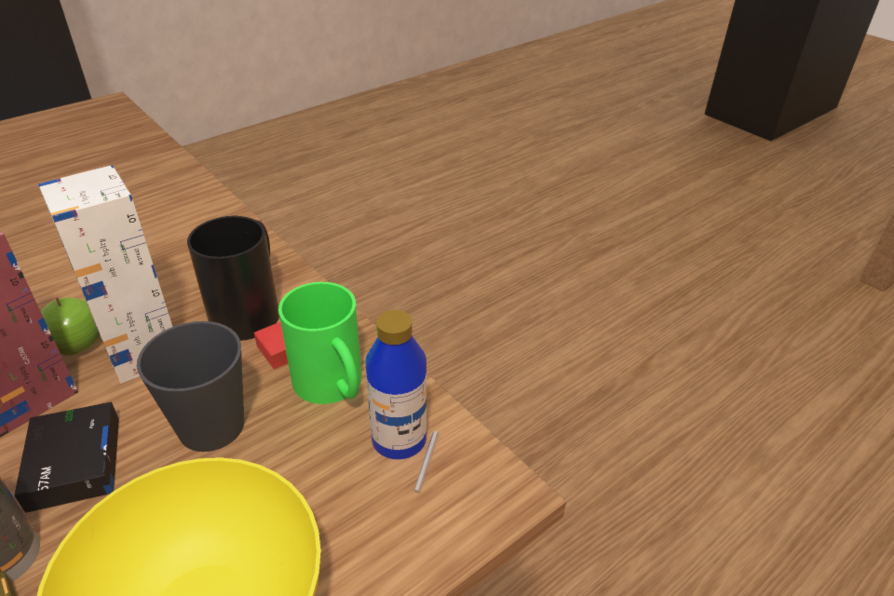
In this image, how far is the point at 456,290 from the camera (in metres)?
2.153

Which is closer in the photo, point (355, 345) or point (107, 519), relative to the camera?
point (107, 519)

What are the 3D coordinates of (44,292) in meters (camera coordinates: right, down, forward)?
(-0.489, -0.006, 0.839)

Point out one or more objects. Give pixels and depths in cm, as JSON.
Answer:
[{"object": "box", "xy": [68, 457], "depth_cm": 61.8}]

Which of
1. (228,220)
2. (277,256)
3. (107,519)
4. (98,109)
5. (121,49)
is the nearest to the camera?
(107,519)

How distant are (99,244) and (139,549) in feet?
0.889

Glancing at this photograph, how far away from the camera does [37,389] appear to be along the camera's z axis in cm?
67.7

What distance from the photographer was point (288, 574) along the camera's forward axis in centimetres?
54.7

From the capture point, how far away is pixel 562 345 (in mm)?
1968

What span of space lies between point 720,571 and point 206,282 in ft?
4.062

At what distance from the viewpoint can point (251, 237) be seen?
77.9 centimetres

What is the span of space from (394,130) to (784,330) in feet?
5.766

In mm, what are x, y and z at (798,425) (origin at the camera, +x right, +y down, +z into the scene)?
(892, 323, 1754)

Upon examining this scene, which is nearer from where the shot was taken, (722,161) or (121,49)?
(121,49)

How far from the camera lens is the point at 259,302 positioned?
760 millimetres

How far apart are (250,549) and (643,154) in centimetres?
262.5

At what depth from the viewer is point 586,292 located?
2.153 m

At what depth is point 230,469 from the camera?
0.572 m
